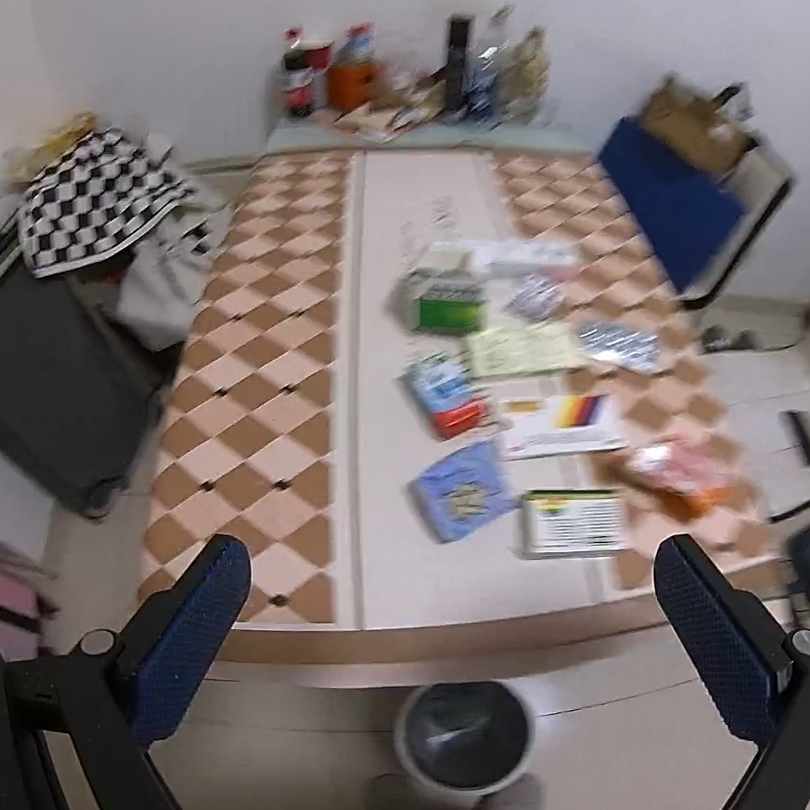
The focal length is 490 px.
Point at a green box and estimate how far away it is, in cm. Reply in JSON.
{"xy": [441, 305], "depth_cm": 54.9}
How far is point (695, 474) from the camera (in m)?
0.47
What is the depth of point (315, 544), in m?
0.43
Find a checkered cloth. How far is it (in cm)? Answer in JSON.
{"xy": [92, 202], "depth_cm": 83.3}
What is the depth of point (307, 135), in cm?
88.7
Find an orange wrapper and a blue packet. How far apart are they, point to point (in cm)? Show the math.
Orange wrapper: at (680, 470), depth ≈ 46.6 cm
Blue packet: at (463, 493), depth ≈ 44.7 cm
Offset across the image ≈ 22.6 cm
Depth offset = 46.6 − 44.7 = 1.9 cm
Straight-line distance = √(offset across the image² + depth offset²) = √(22.6² + 1.9²) = 22.7 cm
